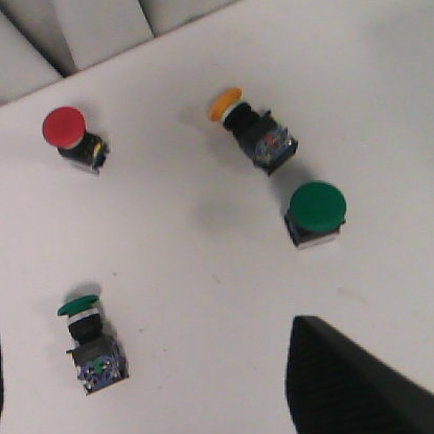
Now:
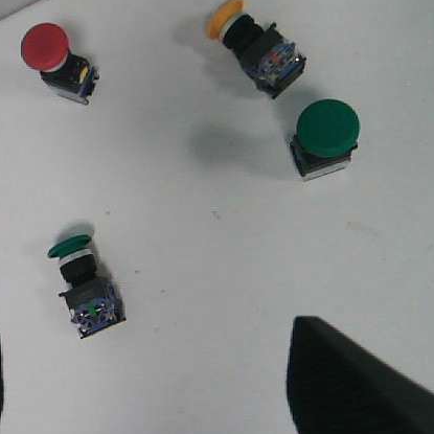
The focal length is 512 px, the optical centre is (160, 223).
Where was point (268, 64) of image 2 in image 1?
[264, 146]
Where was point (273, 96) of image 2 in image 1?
[268, 173]
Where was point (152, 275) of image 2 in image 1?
[155, 336]
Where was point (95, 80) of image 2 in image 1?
[106, 153]
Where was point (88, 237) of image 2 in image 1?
[96, 297]
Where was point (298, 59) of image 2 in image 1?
[291, 142]
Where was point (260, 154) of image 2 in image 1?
[257, 225]
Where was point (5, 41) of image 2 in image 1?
[25, 116]
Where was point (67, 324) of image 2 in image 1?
[73, 381]
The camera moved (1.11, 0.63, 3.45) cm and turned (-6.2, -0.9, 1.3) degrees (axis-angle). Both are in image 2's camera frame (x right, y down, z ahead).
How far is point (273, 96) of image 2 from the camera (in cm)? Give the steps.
In image 1: (268, 173)
Lens distortion: small
Corrected for the turn = (268, 173) rotated by (6.2, 0.9, -1.3) degrees = (277, 113)
Parallax in y = 113 - 96 = 17 px
Pixels from centre = 113 - 223 = -110 px
Depth = (focal length × move down - pixels from centre × move ahead) / parallax = (512 × 0.63 - (-110) × 3.45) / 17 = (322.56 - (-379.5)) / 17 = 702.06 / 17 = 41.3 cm
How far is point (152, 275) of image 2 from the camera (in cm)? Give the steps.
In image 1: (155, 336)
Lens distortion: small
Corrected for the turn = (155, 336) rotated by (6.2, 0.9, -1.3) degrees = (165, 279)
Parallax in x = 165 - 152 = 13 px
Pixels from centre = 165 - 160 = 5 px
Depth = (focal length × move right - pixels from centre × move ahead) / parallax = (512 × 1.11 - 5 × 3.45) / 13 = (568.32 - 17.25) / 13 = 551.07 / 13 = 42.4 cm
